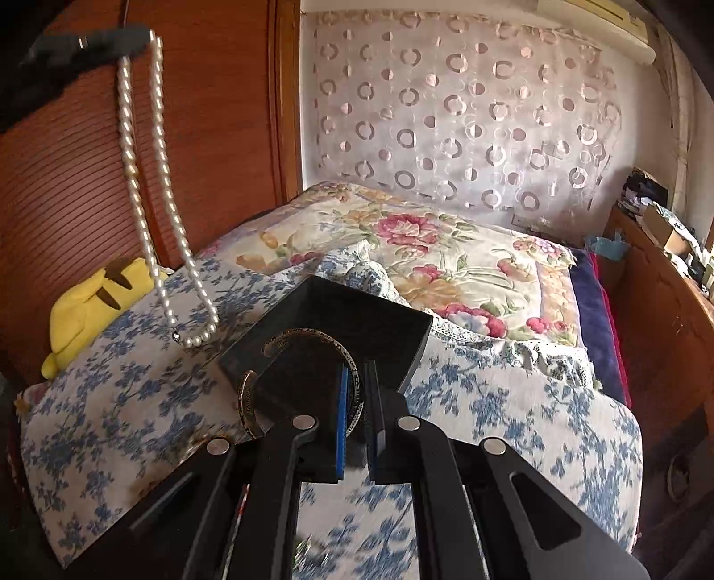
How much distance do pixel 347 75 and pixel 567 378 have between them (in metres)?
2.163

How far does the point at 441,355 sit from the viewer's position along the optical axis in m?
0.259

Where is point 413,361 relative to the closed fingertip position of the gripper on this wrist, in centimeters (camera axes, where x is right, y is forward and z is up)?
(4.0, 6.0, -0.7)

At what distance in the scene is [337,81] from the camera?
1558 mm

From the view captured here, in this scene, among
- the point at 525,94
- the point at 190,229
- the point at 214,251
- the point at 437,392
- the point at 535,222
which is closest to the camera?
the point at 437,392

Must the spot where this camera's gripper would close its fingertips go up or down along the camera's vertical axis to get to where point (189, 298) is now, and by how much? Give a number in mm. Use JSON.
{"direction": "up", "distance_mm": 40}

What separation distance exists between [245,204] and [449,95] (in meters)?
1.459

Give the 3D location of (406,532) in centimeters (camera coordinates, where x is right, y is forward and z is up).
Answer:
(3.5, 13.7, -16.0)

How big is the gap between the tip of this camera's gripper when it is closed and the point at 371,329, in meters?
0.122

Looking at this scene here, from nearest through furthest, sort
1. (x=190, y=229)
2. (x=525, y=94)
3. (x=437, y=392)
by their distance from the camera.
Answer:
(x=437, y=392) < (x=190, y=229) < (x=525, y=94)

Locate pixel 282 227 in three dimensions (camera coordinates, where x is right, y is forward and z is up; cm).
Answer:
(-26.9, 97.0, 27.1)

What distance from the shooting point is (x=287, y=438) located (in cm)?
6.9

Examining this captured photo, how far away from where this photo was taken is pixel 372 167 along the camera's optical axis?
1.915 m

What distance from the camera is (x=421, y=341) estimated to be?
203 millimetres

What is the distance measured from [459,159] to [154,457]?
2.030 meters

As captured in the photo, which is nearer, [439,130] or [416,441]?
[416,441]

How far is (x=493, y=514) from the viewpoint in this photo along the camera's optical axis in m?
0.046

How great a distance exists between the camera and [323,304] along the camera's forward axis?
0.269m

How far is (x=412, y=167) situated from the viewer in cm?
179.0

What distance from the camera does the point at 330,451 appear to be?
0.070 metres

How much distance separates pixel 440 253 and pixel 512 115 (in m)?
1.273

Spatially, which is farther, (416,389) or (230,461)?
(416,389)

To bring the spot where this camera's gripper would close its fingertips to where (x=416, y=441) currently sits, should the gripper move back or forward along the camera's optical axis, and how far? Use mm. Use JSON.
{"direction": "back", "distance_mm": 60}

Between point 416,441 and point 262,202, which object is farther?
point 262,202

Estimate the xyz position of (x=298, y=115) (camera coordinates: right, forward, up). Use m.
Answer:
(-0.455, 1.800, 1.482)

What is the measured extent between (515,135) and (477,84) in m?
0.415

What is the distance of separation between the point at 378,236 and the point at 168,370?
35.61 inches
